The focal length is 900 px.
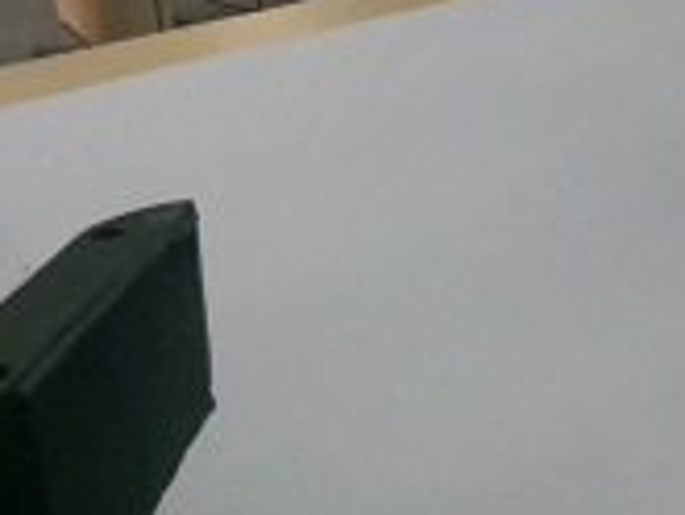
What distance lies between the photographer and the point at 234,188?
0.40 metres

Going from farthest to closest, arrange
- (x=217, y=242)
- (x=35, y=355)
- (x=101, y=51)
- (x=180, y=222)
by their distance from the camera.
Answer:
(x=101, y=51) > (x=217, y=242) > (x=180, y=222) > (x=35, y=355)

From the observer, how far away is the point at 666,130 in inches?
17.13

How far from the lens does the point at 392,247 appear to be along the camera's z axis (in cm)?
36.1

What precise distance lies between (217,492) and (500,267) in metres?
0.14

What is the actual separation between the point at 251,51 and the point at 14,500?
463mm

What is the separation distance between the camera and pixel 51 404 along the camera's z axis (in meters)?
0.07

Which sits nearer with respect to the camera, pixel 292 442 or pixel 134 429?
pixel 134 429

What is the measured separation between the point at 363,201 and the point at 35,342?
1.038ft

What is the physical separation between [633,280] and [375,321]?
102 mm

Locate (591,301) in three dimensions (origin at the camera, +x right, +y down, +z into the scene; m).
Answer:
(0.094, 0.016, 0.331)

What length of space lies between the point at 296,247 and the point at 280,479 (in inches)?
4.53

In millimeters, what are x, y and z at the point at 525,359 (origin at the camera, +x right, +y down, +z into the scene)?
(63, 35, 306)

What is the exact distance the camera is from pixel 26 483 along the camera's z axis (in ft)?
0.24

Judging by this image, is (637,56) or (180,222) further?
(637,56)

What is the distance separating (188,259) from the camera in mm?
96

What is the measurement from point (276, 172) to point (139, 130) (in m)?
0.08

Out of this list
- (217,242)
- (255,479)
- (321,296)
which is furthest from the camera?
(217,242)

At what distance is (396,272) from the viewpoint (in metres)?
0.35

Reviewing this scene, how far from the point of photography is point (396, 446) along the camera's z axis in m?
0.28

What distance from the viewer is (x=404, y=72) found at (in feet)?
1.62

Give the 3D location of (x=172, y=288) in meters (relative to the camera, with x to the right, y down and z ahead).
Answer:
(-0.016, 0.003, 0.092)
